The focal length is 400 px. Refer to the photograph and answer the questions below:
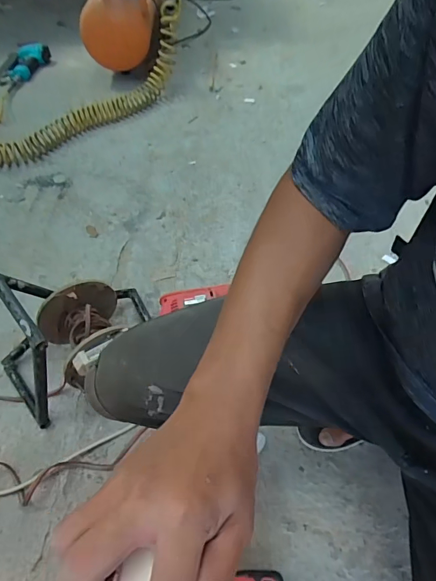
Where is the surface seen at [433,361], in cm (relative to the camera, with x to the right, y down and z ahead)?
(18.1, 6.0, 34.5)

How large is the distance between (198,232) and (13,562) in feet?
2.411

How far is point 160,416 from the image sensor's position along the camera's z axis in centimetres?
45.7

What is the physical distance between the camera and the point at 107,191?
1.090 meters

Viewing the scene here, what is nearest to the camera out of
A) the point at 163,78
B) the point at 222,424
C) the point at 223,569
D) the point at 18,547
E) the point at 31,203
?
the point at 223,569

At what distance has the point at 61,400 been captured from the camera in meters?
0.738

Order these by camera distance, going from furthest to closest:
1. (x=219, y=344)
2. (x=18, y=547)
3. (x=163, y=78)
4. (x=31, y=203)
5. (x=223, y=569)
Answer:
(x=163, y=78) > (x=31, y=203) > (x=18, y=547) > (x=219, y=344) > (x=223, y=569)

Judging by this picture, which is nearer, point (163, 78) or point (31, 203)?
point (31, 203)

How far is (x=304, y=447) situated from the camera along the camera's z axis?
695 mm

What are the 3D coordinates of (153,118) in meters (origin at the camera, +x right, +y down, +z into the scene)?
(-0.206, -0.549, 1.289)

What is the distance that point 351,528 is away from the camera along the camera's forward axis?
622mm

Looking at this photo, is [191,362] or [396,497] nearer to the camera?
[191,362]

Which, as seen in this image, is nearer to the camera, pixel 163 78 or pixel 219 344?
pixel 219 344

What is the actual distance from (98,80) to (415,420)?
147.0 cm

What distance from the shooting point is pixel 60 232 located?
3.259ft

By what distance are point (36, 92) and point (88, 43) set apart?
0.245 metres

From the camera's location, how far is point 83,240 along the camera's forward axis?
3.214ft

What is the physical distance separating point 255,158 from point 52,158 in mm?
591

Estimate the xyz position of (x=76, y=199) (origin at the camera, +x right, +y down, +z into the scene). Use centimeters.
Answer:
(-38.2, -24.5, 107.7)

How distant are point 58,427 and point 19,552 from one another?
186mm

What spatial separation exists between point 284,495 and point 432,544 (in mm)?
286

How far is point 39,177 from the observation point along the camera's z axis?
110.7 cm

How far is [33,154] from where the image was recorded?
115.3cm
